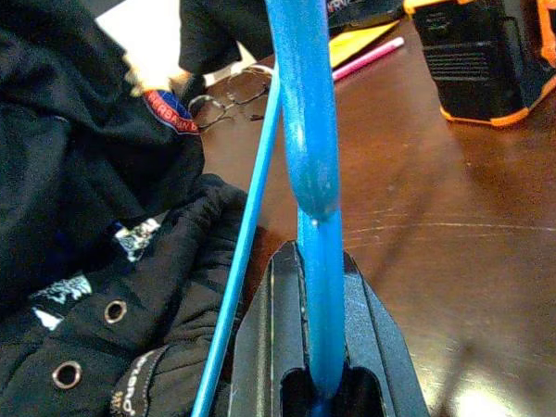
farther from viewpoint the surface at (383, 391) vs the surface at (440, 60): the surface at (440, 60)
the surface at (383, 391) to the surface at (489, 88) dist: 195 millimetres
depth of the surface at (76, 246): 226 millimetres
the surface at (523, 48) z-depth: 188 millimetres
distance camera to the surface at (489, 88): 201 millimetres
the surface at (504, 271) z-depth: 153 millimetres
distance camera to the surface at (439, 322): 153 millimetres
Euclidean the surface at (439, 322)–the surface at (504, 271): 34 millimetres
